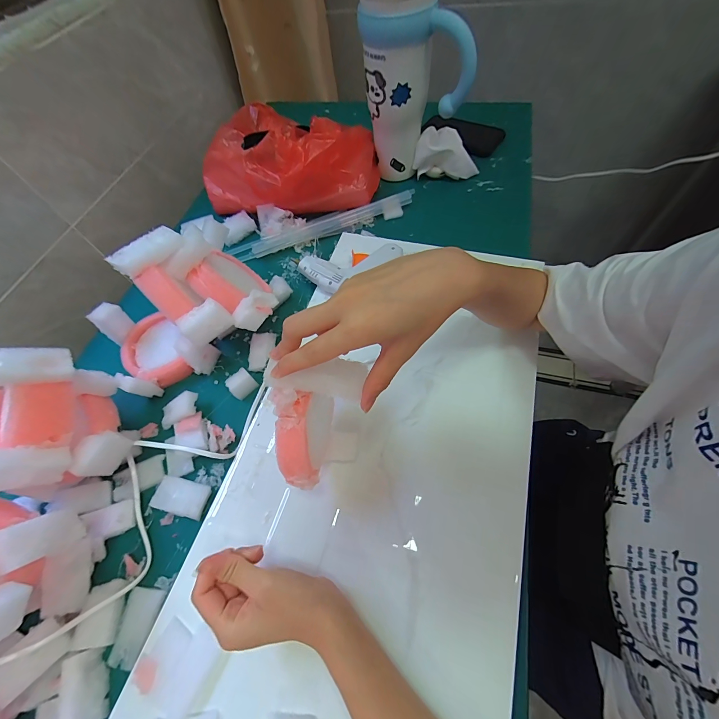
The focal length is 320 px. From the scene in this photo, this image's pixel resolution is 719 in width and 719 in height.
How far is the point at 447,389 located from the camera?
1.175ft

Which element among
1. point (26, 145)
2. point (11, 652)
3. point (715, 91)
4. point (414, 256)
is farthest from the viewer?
point (715, 91)

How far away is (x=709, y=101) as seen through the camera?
0.796 meters

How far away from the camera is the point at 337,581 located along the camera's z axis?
281 millimetres

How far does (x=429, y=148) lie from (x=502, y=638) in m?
0.613

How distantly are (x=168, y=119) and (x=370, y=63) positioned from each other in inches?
18.27

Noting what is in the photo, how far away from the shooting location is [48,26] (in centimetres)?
44.6

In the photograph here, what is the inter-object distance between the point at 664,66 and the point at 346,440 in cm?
128.5

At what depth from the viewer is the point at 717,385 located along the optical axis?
0.683 feet

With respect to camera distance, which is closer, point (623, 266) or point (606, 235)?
point (623, 266)

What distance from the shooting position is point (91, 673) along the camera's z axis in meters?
0.267

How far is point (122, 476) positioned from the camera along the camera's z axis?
0.354 metres

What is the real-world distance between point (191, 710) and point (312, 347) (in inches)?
12.25

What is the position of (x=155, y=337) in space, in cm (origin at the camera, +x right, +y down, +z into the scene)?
(-27.2, -2.9, 42.1)

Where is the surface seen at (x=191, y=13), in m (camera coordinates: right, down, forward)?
(-0.335, -0.690, 0.627)

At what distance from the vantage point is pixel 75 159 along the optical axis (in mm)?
503

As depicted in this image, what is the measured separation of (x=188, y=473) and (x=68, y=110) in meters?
0.580

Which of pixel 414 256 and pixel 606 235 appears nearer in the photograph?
pixel 414 256

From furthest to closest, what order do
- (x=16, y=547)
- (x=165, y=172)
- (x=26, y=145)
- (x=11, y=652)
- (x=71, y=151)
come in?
(x=165, y=172), (x=71, y=151), (x=26, y=145), (x=11, y=652), (x=16, y=547)

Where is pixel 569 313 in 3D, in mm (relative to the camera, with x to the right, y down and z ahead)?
(192, -42, 289)

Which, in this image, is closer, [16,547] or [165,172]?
[16,547]

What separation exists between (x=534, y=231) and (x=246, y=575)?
1276 millimetres

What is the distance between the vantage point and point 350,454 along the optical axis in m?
0.332
